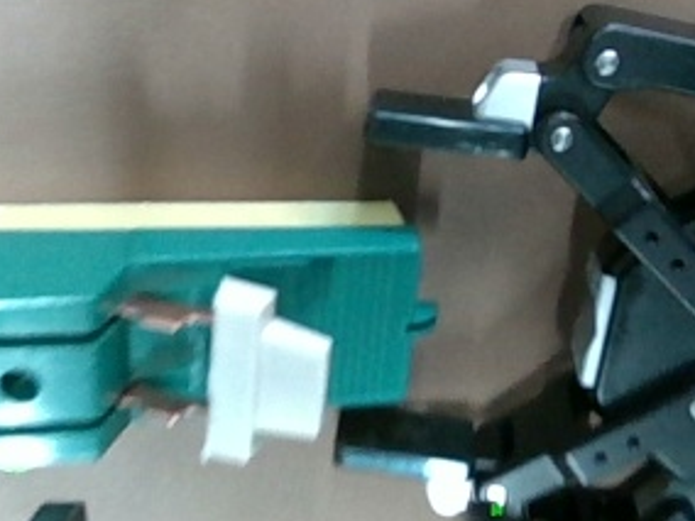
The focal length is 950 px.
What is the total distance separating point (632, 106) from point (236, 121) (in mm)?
103

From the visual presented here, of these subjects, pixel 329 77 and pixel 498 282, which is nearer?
pixel 329 77

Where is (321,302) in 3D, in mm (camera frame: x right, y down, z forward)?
(-6, 9, 220)

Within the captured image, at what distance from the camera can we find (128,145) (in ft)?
0.737

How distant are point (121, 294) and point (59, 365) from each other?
19 millimetres

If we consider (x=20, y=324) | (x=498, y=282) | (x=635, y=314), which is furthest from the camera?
(x=498, y=282)

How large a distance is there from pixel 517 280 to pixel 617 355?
0.132 ft

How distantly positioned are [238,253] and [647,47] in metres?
0.098

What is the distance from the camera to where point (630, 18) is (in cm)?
20.2

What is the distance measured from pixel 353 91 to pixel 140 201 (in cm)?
5.9

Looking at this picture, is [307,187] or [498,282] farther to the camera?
[498,282]

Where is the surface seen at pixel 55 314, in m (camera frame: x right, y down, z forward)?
(-0.059, 0.011, 0.190)

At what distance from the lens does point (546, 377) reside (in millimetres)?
278

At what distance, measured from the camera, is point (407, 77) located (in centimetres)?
23.1

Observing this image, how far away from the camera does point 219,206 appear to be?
0.231 metres

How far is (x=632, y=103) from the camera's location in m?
0.246

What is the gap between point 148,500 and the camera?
271 mm

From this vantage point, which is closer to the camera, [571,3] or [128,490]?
[571,3]

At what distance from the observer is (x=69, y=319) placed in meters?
0.191

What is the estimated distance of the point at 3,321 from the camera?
0.619 ft

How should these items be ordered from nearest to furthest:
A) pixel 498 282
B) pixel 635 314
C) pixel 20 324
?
pixel 20 324, pixel 635 314, pixel 498 282

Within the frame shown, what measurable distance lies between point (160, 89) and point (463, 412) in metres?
0.129

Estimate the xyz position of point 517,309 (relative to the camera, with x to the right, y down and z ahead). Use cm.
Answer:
(4.7, 1.3, 26.6)
